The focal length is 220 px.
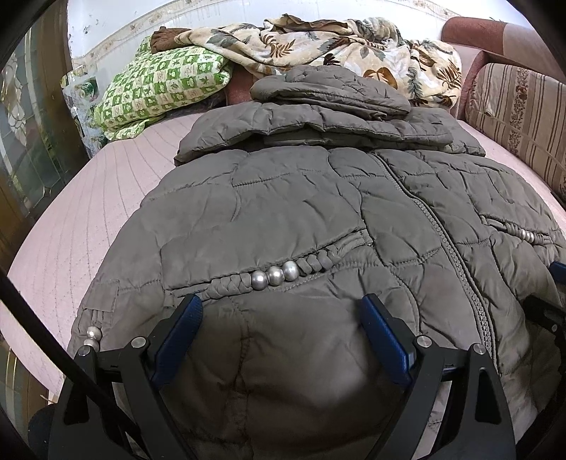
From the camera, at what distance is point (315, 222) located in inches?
5.60

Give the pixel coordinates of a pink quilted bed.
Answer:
(88,212)

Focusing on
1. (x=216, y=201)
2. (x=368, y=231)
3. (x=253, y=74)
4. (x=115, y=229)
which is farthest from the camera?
(x=253, y=74)

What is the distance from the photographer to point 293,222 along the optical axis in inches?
5.71

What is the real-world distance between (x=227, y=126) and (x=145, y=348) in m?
0.25

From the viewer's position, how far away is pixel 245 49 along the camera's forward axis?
0.43 m

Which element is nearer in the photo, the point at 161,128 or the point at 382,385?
the point at 382,385

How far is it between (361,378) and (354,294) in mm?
45

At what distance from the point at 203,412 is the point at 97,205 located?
35.4 cm

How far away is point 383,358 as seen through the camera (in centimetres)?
7.2

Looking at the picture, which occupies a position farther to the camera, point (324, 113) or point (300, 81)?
point (300, 81)

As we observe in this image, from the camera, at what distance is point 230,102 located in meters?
0.58

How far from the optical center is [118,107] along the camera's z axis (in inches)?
18.02

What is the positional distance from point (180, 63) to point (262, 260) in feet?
2.04

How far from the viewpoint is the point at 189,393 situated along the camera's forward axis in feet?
0.25

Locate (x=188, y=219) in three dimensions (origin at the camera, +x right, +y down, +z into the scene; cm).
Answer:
(-7.2, -1.3, 15.7)

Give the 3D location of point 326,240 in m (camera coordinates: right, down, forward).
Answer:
(0.027, 0.003, 0.131)

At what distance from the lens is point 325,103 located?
0.775ft
